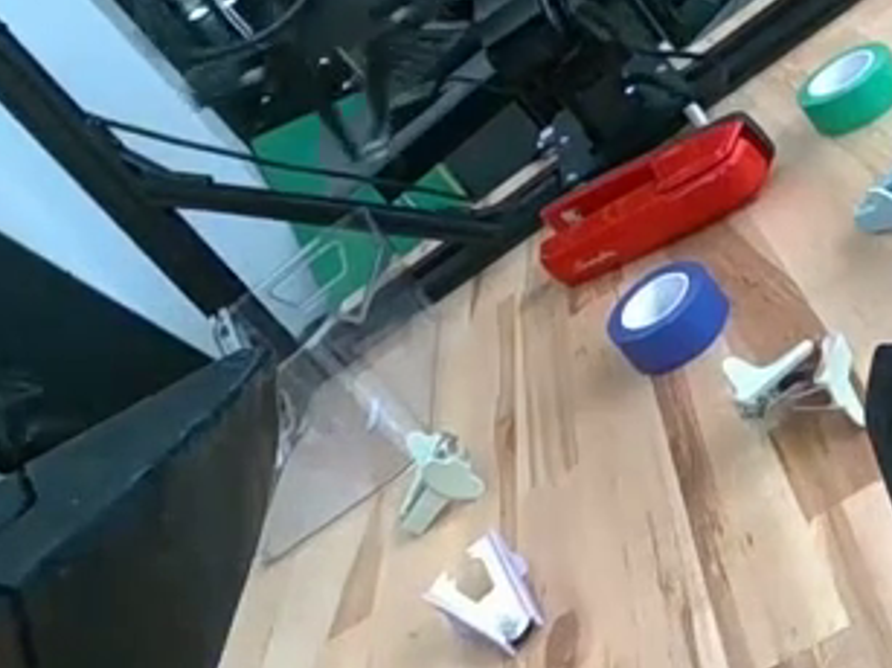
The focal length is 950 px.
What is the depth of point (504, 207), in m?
0.803
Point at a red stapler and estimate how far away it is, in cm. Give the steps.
Position in the image: (692, 178)
Edge pixels: (542, 256), (770, 142)
Span in pixels = sqrt((770 - 542)^2 + (256 - 142)^2) = 255 px
Physical span: about 16.9 cm
Distance = focal length * physical span / span in pixels = 950 * 16.9 / 255 = 63.0 cm
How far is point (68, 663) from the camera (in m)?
0.064
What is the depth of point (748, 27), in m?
0.790
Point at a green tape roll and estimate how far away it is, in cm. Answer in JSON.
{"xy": [852, 88], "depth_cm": 55.1}
